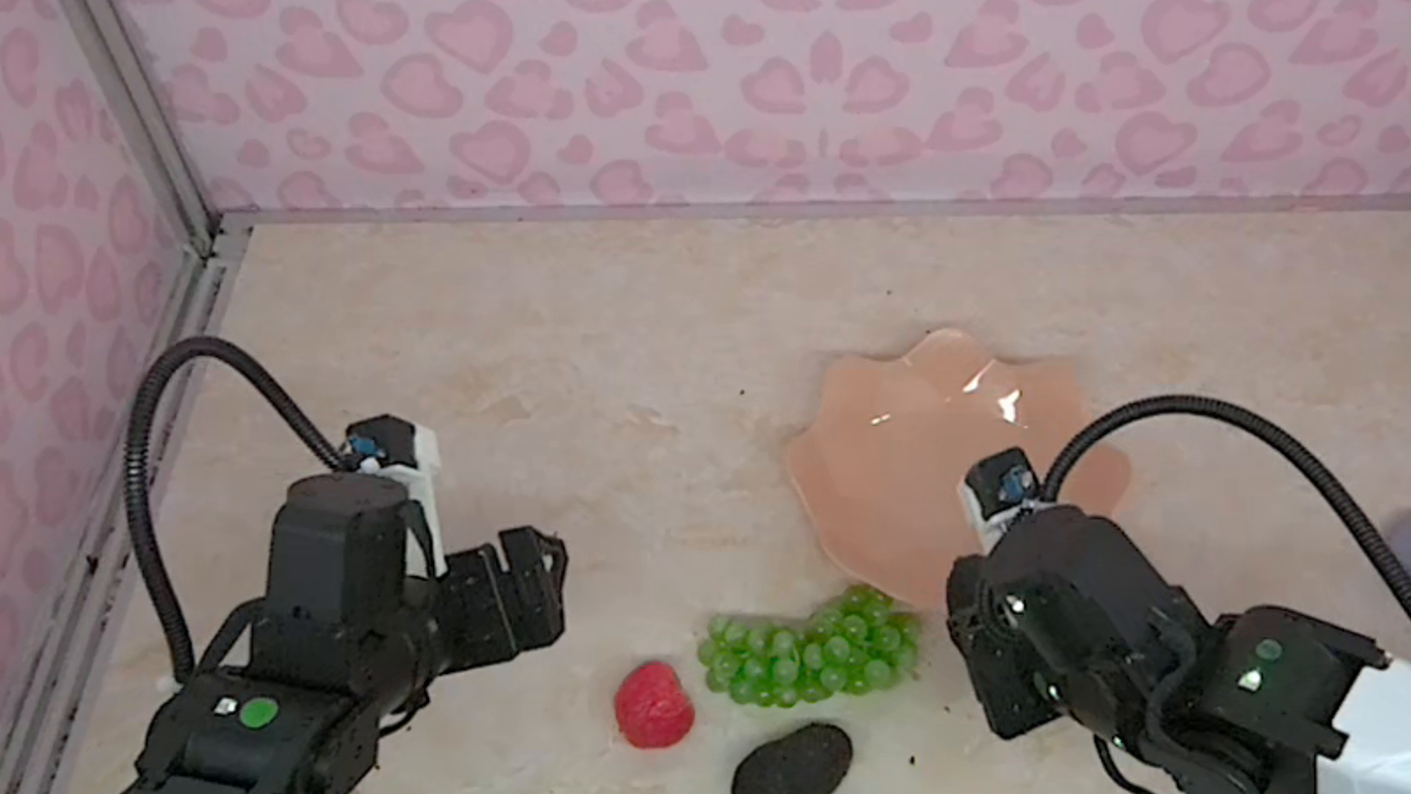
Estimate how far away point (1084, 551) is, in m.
0.60
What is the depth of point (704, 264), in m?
1.20
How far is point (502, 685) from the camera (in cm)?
93.6
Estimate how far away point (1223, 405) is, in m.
0.65
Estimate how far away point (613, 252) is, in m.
1.21
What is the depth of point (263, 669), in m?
0.61
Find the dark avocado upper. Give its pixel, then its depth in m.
(783, 777), 0.849 m
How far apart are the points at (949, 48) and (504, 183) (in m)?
0.43
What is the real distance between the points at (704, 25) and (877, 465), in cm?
39.7
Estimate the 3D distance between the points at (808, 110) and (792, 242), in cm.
12.2
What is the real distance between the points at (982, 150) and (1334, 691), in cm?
73.3
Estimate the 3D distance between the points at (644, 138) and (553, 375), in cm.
24.2
